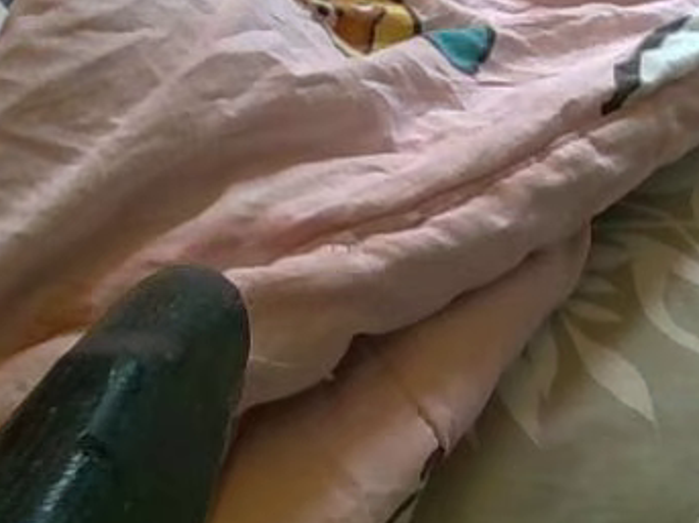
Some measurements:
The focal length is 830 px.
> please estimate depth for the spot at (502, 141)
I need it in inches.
Approximately 9.1in.
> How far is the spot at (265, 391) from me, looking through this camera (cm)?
Approximately 20.7cm.
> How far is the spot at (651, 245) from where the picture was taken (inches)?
Approximately 11.1in.
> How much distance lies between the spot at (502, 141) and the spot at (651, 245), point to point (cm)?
Approximately 8.6cm.
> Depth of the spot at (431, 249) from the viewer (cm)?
Approximately 21.4cm.
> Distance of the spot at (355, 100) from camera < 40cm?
Yes.
